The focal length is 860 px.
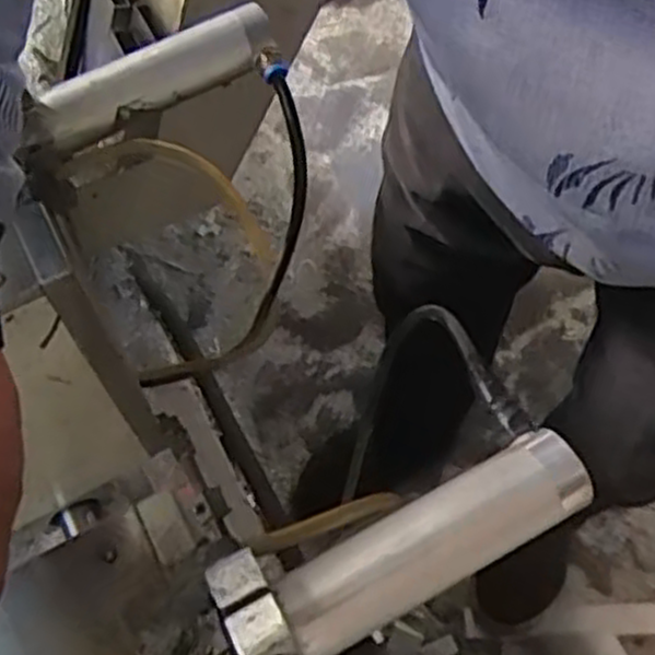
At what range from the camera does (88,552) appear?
1.293ft

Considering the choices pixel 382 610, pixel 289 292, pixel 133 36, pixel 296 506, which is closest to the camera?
pixel 382 610

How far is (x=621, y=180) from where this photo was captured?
354 millimetres

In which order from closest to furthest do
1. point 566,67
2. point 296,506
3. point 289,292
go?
1. point 566,67
2. point 296,506
3. point 289,292

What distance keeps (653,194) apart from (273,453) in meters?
1.00

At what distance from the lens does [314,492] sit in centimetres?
123.2

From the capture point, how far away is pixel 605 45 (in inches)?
11.87

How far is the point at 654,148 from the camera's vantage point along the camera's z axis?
1.053ft

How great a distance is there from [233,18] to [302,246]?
951mm

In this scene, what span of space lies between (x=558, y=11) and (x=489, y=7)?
2.7cm

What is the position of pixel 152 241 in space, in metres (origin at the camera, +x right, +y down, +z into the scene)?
(-0.293, -0.145, 1.425)

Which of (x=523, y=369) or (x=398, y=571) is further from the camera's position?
(x=523, y=369)

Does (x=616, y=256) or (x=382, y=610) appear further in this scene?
(x=616, y=256)

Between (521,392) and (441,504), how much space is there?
961mm

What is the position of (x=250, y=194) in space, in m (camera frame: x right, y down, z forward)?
(-0.131, -0.229, 1.456)

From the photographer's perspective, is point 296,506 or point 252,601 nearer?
point 252,601

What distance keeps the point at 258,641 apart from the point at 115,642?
8.9 cm

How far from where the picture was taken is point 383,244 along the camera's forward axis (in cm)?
86.0

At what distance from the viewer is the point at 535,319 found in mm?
1361

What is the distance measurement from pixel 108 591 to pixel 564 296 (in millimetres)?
1097

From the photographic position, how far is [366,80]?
5.103 feet

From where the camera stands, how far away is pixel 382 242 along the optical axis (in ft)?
2.83

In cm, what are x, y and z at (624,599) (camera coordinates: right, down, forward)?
(39.8, 36.2, 121.3)
